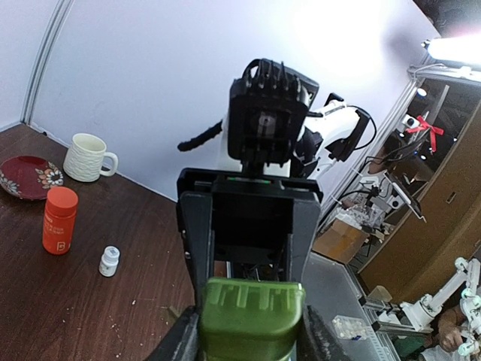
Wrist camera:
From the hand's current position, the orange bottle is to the left.
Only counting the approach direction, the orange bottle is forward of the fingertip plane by nineteen centimetres.
